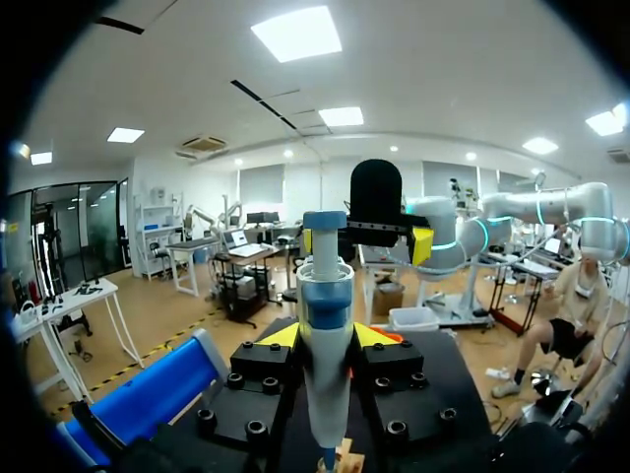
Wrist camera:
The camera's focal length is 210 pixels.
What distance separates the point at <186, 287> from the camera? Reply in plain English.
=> The camera sees the point at <186, 287> at a depth of 291.0 cm.
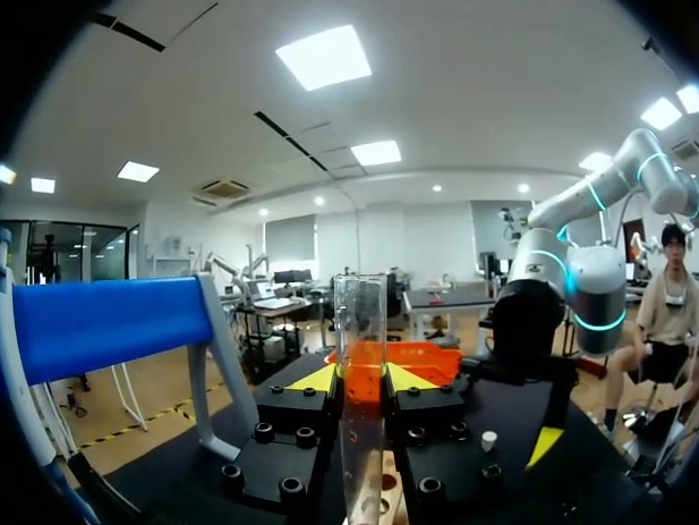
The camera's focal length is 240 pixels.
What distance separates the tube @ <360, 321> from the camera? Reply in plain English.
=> The camera sees the tube @ <360, 321> at a depth of 8.5 cm.
